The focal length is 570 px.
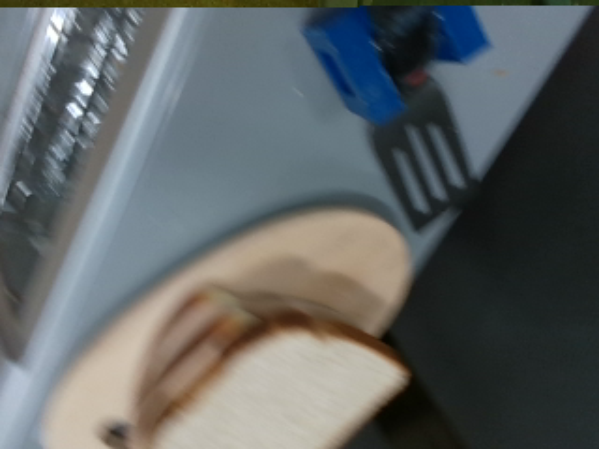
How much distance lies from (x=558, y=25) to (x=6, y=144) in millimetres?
332

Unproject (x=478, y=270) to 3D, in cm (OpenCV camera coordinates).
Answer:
(14.6, 4.1, 49.3)

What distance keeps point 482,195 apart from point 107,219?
1.162 ft

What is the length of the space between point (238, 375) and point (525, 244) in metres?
0.301

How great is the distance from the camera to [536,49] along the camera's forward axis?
28.0 cm

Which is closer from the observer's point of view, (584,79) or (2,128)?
(2,128)

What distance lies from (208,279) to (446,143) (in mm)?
136

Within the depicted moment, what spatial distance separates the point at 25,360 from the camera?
0.274 m

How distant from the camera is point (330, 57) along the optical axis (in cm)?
22.2

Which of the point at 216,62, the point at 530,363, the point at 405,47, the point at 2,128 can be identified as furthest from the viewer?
the point at 530,363

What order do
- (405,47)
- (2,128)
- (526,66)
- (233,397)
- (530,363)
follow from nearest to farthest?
(405,47)
(233,397)
(526,66)
(2,128)
(530,363)

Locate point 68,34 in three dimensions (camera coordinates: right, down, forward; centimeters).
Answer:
(-14.3, -11.2, 34.5)

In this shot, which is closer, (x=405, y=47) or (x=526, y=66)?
(x=405, y=47)

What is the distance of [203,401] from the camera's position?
9.55 inches

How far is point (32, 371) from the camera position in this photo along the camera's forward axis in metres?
0.274

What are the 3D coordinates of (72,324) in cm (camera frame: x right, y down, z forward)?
(-10.9, 4.7, 26.6)

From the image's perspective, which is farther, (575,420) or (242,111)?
(575,420)

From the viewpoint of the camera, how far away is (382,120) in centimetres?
21.1

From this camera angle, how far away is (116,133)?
231 millimetres

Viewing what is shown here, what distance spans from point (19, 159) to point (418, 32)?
0.283 meters

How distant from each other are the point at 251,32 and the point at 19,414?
0.214 m

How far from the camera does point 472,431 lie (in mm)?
475

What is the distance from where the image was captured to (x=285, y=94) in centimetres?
24.3
